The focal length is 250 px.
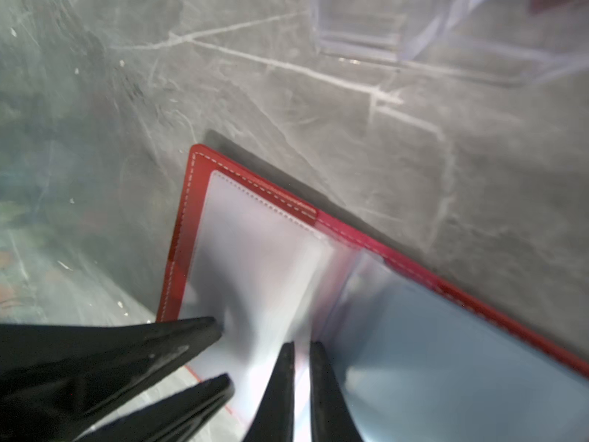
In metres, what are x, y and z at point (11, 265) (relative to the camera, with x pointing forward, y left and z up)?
(0.224, 0.247, -0.036)

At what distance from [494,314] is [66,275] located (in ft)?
0.819

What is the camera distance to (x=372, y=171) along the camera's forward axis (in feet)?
0.261

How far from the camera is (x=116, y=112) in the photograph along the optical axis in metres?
0.128

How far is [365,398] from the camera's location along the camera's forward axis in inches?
3.63

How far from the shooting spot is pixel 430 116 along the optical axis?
0.070 meters

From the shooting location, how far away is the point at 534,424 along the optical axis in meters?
0.072

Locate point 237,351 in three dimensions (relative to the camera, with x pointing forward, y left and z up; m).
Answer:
(0.118, 0.026, -0.057)

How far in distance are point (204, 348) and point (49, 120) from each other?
164 mm

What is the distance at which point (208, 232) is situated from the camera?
11.4 cm

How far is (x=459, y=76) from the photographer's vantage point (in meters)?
0.065

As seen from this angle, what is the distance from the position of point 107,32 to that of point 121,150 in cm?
5.2

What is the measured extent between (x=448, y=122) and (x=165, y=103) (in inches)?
4.46

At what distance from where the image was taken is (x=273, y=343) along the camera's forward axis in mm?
107

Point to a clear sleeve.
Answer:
[274, 268]

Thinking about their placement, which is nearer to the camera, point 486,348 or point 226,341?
point 486,348

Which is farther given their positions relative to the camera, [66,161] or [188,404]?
[66,161]

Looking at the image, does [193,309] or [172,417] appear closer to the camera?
[172,417]
